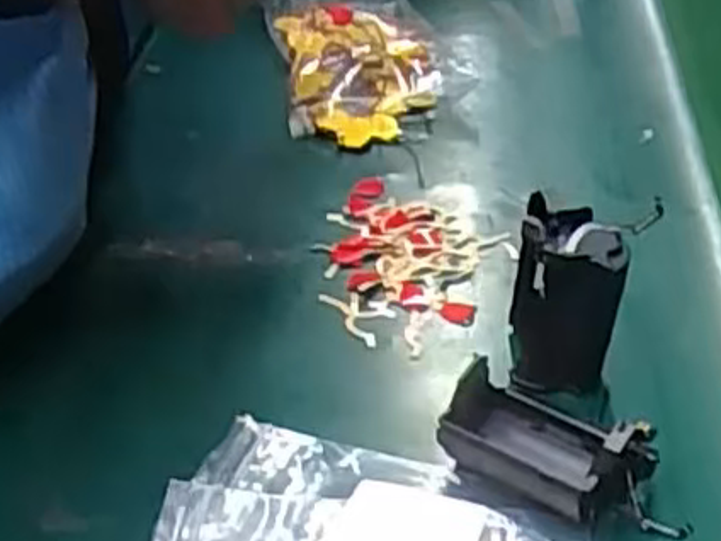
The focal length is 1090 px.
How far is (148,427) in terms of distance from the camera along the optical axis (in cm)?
43.6

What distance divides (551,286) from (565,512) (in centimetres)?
12.7

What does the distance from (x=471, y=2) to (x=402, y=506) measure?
524mm

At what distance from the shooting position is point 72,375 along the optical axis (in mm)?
471

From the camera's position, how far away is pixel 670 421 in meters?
0.424

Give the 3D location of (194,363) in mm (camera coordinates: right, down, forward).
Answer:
(-71, 40, 474)

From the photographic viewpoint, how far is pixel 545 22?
2.549ft

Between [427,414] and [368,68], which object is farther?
[368,68]

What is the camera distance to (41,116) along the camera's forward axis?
45.9cm

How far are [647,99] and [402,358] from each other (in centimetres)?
27.3

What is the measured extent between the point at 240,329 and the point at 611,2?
46.7 cm

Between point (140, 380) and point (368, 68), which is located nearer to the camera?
point (140, 380)

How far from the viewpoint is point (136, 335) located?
0.499 metres

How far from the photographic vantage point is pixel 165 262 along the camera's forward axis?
0.538m

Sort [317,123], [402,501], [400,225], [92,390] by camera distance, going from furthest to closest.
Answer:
[317,123]
[400,225]
[92,390]
[402,501]

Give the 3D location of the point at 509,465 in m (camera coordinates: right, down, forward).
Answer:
(0.052, 0.068, 0.376)

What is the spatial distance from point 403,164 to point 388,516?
270 mm

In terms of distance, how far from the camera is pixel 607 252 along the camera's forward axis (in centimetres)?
41.5

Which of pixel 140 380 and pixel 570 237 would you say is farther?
pixel 140 380

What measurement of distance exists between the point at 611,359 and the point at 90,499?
217 mm

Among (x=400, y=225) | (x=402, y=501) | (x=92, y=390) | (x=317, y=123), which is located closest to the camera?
(x=402, y=501)

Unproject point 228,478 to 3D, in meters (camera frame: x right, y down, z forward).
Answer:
(-0.049, 0.077, 0.401)

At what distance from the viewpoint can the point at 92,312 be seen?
1.714ft
